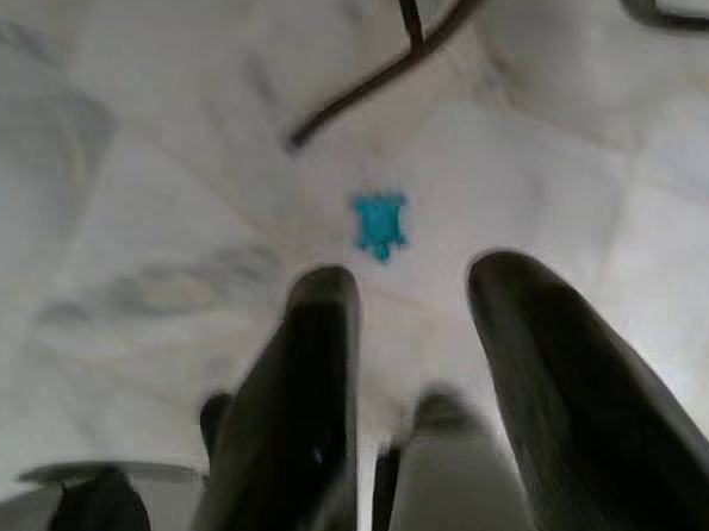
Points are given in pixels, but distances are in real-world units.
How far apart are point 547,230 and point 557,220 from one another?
0.69 inches

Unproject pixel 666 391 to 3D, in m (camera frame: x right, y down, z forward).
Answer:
(0.043, 0.017, 0.066)

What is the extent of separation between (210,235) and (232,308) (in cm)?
10.9

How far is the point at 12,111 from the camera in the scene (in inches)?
34.69

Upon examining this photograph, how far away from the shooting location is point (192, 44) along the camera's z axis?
804 millimetres

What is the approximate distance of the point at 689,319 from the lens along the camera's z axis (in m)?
0.586

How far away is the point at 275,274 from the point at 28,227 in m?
0.482

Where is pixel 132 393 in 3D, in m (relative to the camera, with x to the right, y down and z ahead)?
(-0.308, 0.178, 0.674)

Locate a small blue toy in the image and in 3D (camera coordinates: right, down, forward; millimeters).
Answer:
[379, 223], at (33, -55, 624)

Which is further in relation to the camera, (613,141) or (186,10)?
(186,10)

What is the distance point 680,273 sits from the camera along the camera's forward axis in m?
0.590

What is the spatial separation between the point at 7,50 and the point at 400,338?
89.6cm

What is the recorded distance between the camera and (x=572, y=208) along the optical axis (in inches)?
24.12

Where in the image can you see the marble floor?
[137,193]

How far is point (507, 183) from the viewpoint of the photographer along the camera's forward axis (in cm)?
62.5

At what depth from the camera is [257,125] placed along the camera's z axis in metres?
0.685

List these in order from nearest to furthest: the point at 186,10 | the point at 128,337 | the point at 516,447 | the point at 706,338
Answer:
the point at 516,447 → the point at 706,338 → the point at 128,337 → the point at 186,10

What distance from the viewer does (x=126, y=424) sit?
673 millimetres

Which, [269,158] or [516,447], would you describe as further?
[269,158]
